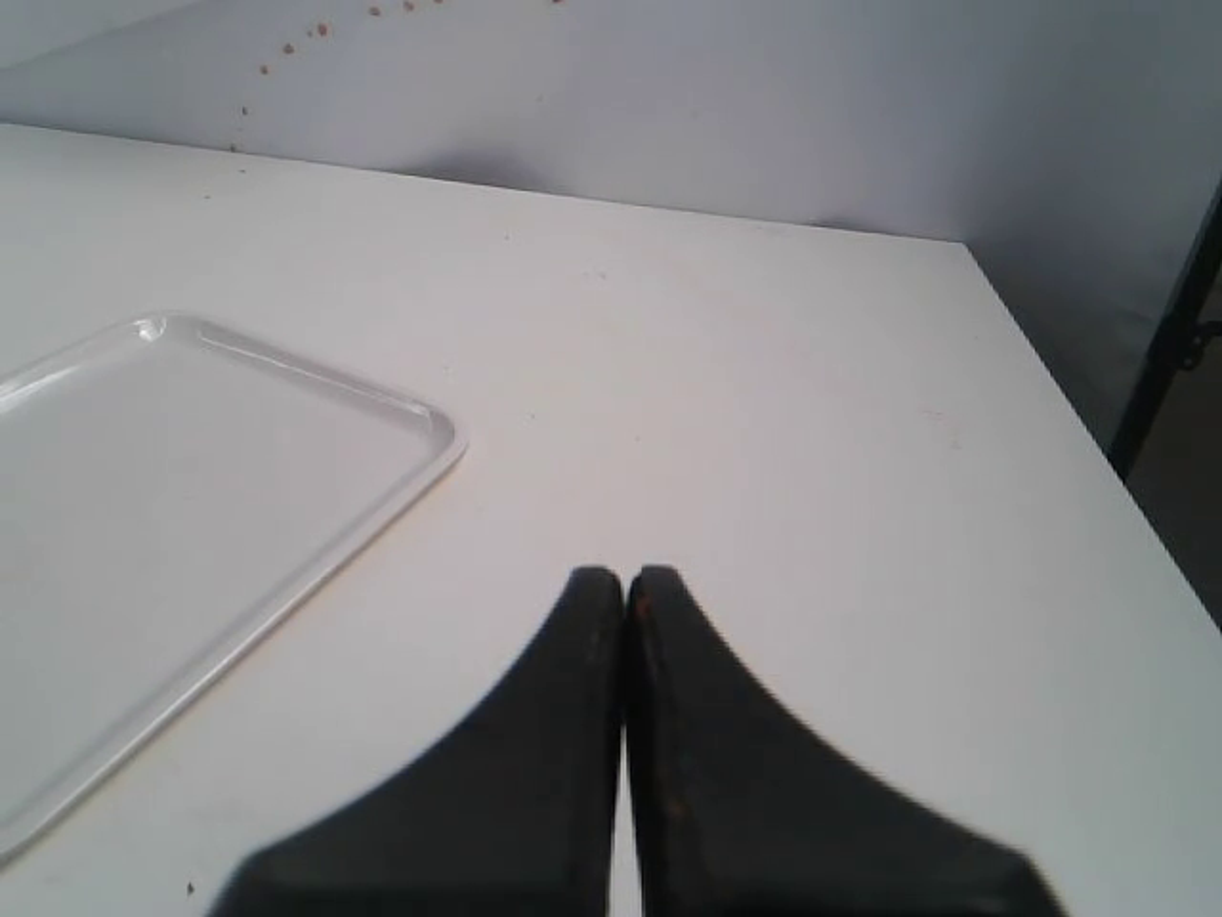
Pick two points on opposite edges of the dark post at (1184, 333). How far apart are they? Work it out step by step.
Real size ~ 4.0 cm
Endpoints: (1160, 323), (1207, 343)
Apparent size = sqrt((1207 - 1160)**2 + (343 - 323)**2) = 51 px
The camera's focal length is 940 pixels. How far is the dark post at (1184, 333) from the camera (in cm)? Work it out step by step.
Distance from the camera = focal length * real size / apparent size = 940 * 4.0 / 51 = 73.7 cm
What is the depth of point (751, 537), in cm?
41.2
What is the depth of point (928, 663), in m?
0.364
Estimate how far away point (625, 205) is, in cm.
72.9
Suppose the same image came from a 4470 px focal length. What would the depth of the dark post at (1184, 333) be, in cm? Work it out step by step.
Distance from the camera = focal length * real size / apparent size = 4470 * 4.0 / 51 = 350.6 cm
